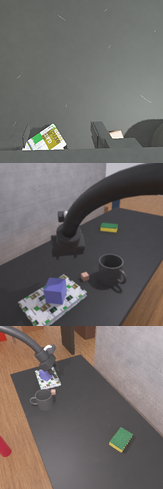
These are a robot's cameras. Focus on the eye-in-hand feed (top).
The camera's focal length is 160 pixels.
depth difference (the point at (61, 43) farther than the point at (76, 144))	4.9 cm.
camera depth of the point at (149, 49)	29.3 cm.
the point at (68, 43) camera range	28.8 cm.
